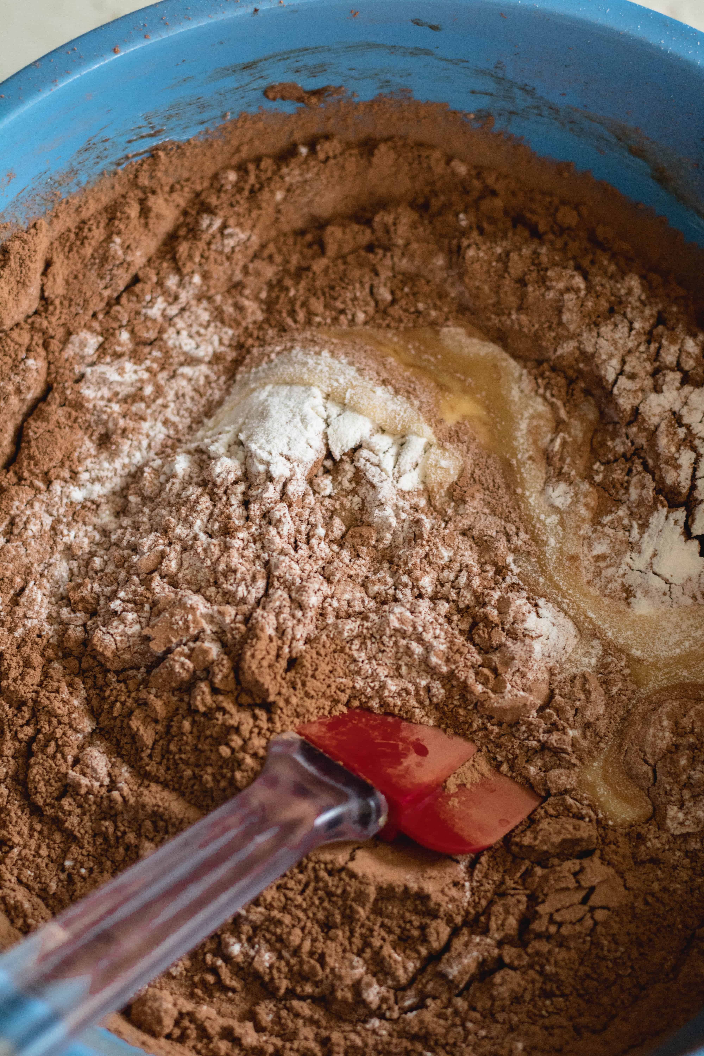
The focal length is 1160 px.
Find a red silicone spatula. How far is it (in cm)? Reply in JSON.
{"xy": [422, 780], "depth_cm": 29.2}
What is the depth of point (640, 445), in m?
0.333
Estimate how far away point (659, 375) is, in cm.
33.4
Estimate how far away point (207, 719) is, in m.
0.295
